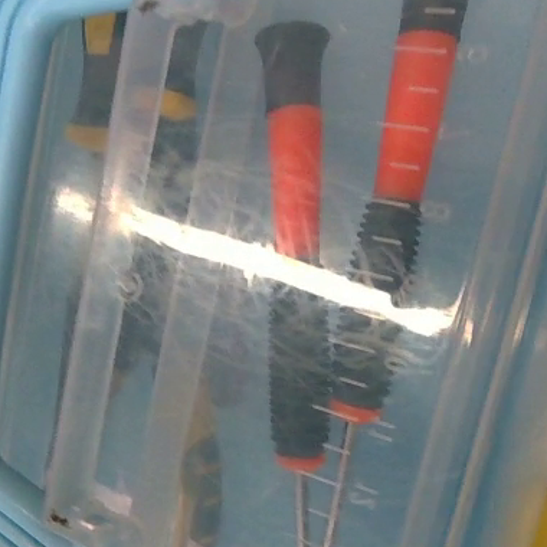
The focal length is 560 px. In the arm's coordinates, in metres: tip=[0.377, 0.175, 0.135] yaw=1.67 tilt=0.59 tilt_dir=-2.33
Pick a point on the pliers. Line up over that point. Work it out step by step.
Pliers: at (141, 92)
Where the gripper would land: (275, 477)
Gap right in the picture ≈ -0.025 m
Gap up in the picture ≈ 0.079 m
Picture right, in the arm's axes = (cos(yaw), sin(yaw)) = (cos(1.67), sin(1.67)) = (-0.099, 0.995)
Picture up, in the arm's axes = (-sin(yaw), cos(yaw)) = (-0.995, -0.099)
Move = gap right · picture right + gap up · picture up = -0.025 · (-0.099, 0.995) + 0.079 · (-0.995, -0.099) = (-0.076, -0.033) m
Target = tip + move = (0.377, 0.175) + (-0.076, -0.033) = (0.301, 0.142) m
Distance to move = √((-0.076)² + (-0.033)²) = 0.083 m
Lined up before moving (within 0.02 m)? 0.083 ≥ 0.02, so no
